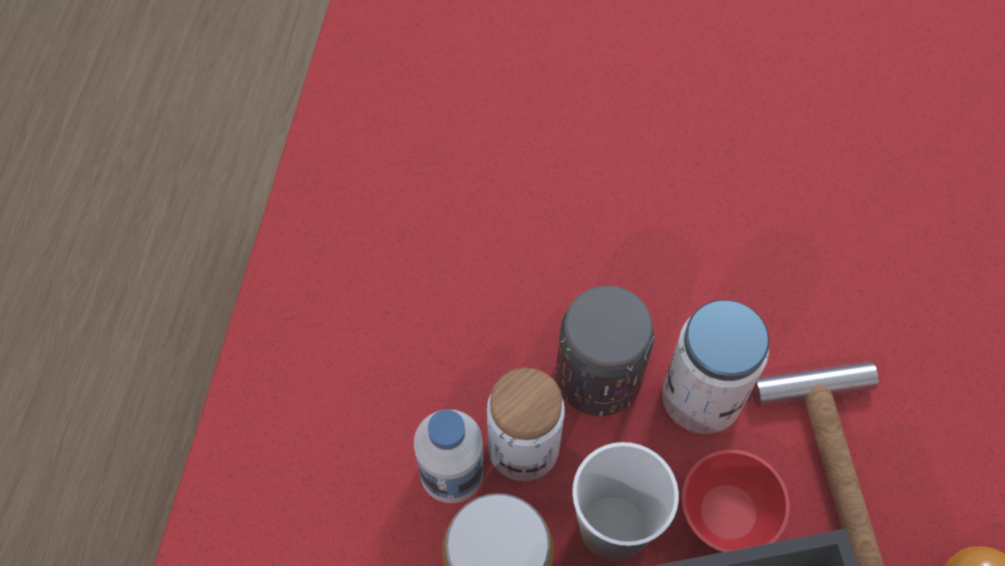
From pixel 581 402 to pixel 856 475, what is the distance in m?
0.249

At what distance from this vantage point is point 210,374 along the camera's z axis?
189.0 centimetres

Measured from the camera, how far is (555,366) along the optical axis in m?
1.077

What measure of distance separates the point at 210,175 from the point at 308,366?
42.44 inches

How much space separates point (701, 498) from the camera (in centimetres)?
101.5

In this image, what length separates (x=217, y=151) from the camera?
2.086 metres

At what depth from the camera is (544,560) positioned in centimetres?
89.7

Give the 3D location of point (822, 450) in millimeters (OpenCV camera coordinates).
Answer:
(285, 149, 1023)

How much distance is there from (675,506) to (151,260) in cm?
132.7

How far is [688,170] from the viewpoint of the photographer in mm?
1174

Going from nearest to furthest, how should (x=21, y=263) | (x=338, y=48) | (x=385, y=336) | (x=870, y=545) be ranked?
(x=870, y=545) → (x=385, y=336) → (x=338, y=48) → (x=21, y=263)

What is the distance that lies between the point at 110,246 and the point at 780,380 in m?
1.344

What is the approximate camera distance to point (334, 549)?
39.35 inches

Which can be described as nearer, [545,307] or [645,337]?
[645,337]

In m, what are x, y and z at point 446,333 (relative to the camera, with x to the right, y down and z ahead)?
(-0.054, 0.048, 1.092)

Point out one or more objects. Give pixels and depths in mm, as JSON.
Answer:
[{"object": "jar", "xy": [525, 424], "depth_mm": 922}, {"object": "hammer", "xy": [831, 439], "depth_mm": 1019}]

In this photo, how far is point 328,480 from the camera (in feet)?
3.372

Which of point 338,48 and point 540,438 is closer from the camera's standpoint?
point 540,438
